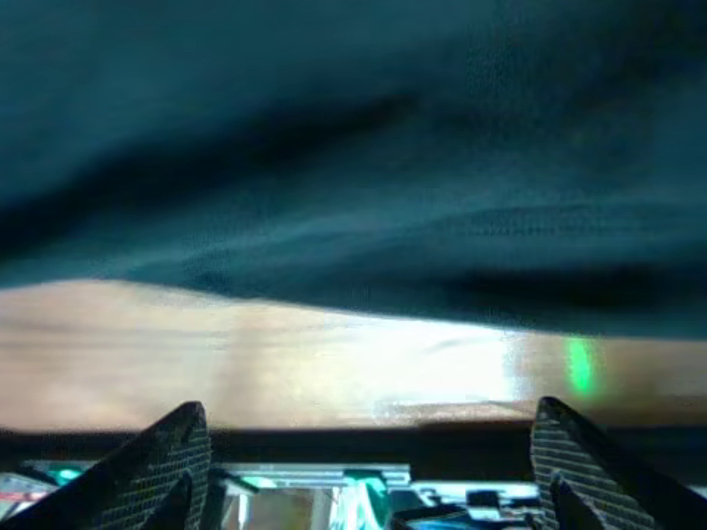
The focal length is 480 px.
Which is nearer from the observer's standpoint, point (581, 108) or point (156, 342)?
point (581, 108)

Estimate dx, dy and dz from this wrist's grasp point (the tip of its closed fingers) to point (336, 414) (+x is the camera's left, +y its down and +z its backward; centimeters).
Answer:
(1.1, 4.5, -16.1)

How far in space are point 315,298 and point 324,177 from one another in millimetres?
57

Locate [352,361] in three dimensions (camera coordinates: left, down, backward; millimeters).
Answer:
(0, 41, -202)

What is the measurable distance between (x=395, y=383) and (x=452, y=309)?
0.224 feet

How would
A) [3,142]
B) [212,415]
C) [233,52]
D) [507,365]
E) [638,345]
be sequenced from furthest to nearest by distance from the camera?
1. [212,415]
2. [507,365]
3. [638,345]
4. [3,142]
5. [233,52]

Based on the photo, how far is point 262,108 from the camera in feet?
0.343

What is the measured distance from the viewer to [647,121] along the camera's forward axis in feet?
0.317

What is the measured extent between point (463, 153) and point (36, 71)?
9.5 cm

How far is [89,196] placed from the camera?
0.133 meters

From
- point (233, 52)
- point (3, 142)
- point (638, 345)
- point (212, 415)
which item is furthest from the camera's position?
point (212, 415)

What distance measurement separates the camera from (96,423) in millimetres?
311

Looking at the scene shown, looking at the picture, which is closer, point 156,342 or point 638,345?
point 638,345

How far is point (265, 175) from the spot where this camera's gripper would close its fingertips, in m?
0.067

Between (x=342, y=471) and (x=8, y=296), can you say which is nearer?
(x=8, y=296)

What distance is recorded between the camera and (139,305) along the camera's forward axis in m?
0.180

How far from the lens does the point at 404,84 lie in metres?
0.096

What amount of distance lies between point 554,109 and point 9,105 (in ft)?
0.399

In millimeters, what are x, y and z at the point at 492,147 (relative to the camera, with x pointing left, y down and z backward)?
(-31, -26, -107)

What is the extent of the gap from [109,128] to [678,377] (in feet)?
0.709

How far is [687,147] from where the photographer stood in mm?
101

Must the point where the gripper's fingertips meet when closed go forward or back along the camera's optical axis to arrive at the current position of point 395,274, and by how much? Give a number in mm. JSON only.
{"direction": "forward", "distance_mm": 54}

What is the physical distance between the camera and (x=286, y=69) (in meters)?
0.096

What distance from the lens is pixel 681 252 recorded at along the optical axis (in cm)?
12.7

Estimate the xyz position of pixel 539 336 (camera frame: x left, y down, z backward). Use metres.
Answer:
(-0.068, 0.026, -0.171)

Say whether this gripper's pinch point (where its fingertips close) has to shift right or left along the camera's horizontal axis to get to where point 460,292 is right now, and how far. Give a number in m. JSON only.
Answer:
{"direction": "right", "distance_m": 0.032}

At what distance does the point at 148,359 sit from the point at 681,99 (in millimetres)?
218
